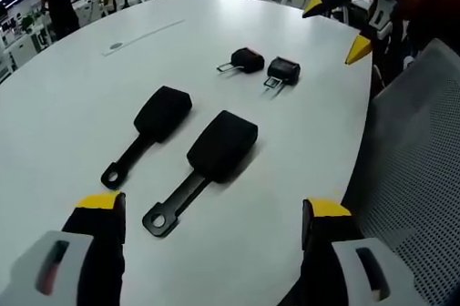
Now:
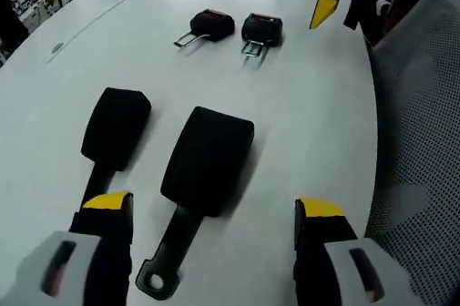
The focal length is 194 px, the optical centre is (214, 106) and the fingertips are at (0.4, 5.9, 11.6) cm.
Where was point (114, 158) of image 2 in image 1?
[156, 133]
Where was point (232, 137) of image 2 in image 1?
[241, 132]
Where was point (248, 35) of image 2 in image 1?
[271, 73]
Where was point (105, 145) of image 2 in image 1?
[152, 123]
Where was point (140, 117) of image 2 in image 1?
[183, 111]
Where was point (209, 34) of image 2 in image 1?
[244, 66]
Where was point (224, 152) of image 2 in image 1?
[234, 139]
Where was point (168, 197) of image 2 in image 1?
[189, 161]
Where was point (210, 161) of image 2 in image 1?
[224, 142]
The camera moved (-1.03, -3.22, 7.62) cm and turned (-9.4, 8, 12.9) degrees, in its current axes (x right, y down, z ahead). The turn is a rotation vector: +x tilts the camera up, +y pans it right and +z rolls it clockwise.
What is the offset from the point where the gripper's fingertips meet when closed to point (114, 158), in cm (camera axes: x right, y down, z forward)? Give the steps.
Same point in image 1: (156, 133)
Lens distortion: too large to triangulate
Depth by eye ~ 14.9 cm
Right of the camera ~ -8.7 cm
Down from the camera ~ 4.6 cm
Offset = (right, down, depth) - fingertips = (-8.7, 4.6, 14.9) - (0.4, 5.9, 11.6) = (-9.1, -1.3, 3.3) cm
Between the fingers? no
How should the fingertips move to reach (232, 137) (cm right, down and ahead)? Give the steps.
Same point in image 1: (241, 132)
Lens distortion: small
Corrected for the turn = (241, 132) rotated by (9.4, -8, -12.9) degrees = (215, 97)
Disparity in y = 97 - 137 = -40 px
Pixels from centre = 97 - 106 = -9 px
Depth = (focal length * move down - pixels from centre * move ahead) / disparity = (194 * (-3.22) - (-9) * 7.62) / (-40) = (-624.68 - (-68.58)) / (-40) = -556.1 / (-40) = 13.9 cm
Right of the camera = (x - centre x) * depth / focal length = (232 - 214) * 13.9 / 194 = 1.3 cm
Down from the camera = (y - centre y) * depth / focal length = (137 - 106) * 13.9 / 194 = 2.2 cm
Offset = (right, down, depth) - fingertips = (1.3, 2.2, 13.9) - (0.4, 5.9, 11.6) = (0.9, -3.7, 2.3) cm
Between the fingers? no
